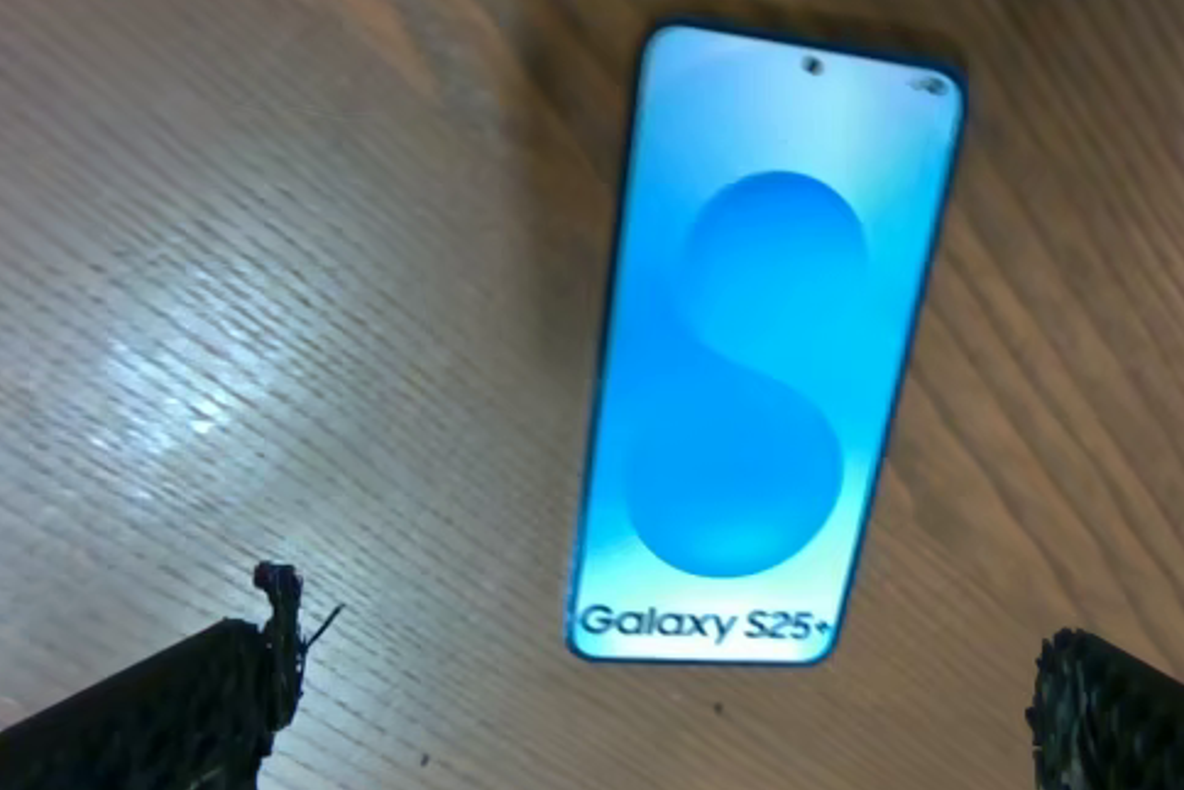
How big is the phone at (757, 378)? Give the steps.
Actual span: about 15.4 cm
Opposite edges: (713, 660), (809, 46)
Span in the image = sqrt((809 - 713)^2 + (660 - 46)^2) = 621 px
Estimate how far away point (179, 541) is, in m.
0.186
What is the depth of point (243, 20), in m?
0.155
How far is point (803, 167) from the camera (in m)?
0.176
